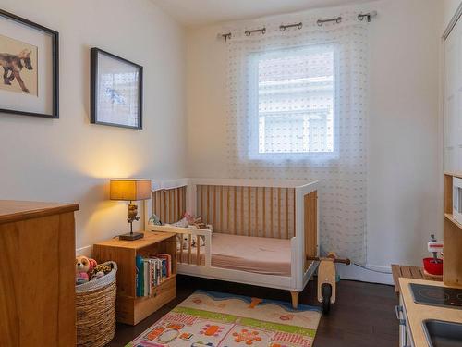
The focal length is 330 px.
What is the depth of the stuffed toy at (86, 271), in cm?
206.1
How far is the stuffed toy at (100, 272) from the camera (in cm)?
217.0
